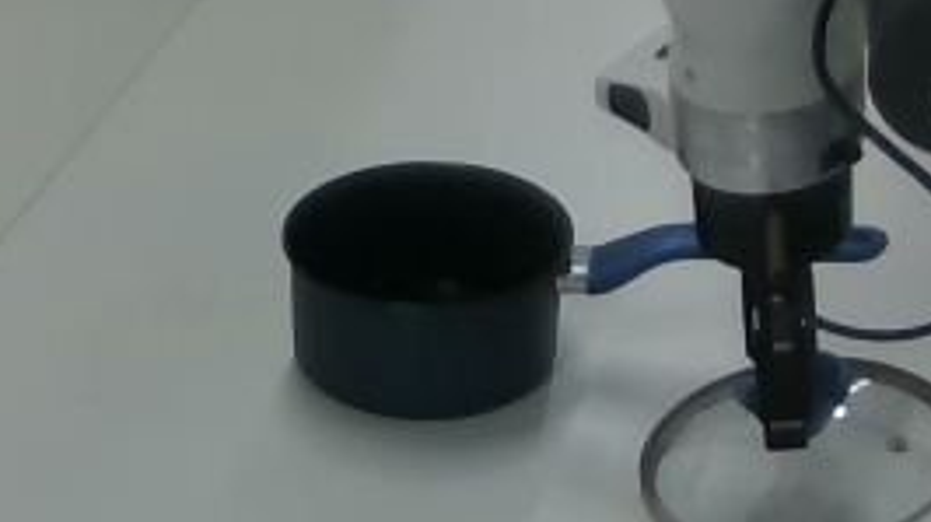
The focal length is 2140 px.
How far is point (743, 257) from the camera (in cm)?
103.6
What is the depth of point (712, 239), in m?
1.04
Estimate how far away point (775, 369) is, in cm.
104.2
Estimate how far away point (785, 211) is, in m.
1.01
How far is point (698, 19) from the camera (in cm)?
94.2
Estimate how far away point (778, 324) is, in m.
1.04
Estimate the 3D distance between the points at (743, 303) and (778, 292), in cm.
3.0
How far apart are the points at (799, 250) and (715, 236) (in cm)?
4.0
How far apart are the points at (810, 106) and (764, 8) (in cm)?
6.1
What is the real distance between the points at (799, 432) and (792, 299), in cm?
9.0
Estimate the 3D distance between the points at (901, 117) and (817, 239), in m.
0.15
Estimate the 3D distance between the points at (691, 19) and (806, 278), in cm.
17.9
